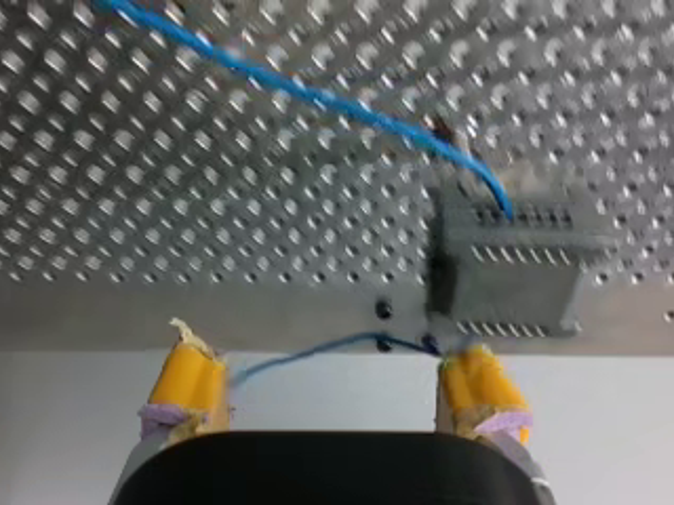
**Is pixel column 437, row 70 farther from the camera than the grey block located at column 508, row 261?**
yes

**Is pixel column 375, row 392 farther from the camera than pixel column 394, row 257?**
yes

**Is pixel column 70, row 306 farther from the camera than pixel column 184, row 468?**
yes

**Pixel column 66, row 213 is how far from the camera? (Unit: inches) Just the number.**
13.6

**Measure the grey block located at column 508, row 261 to pixel column 437, row 70, straight line. (Unit: inches) Just the number.**
5.4

**Find the distance between pixel column 394, row 257 and pixel column 184, row 468. (Unit: inches) Just the number.**
11.3

**what depth is pixel column 487, row 150 at
(Unit: inches) Just the number.**
12.3

